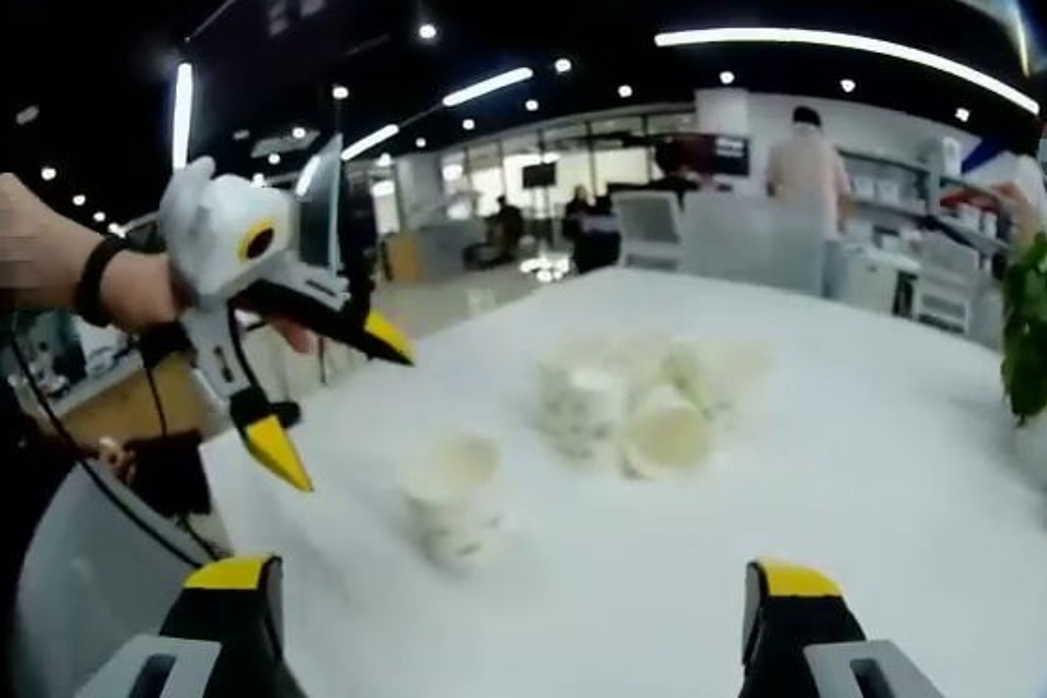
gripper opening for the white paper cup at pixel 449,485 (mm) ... 58
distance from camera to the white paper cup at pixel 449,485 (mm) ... 240
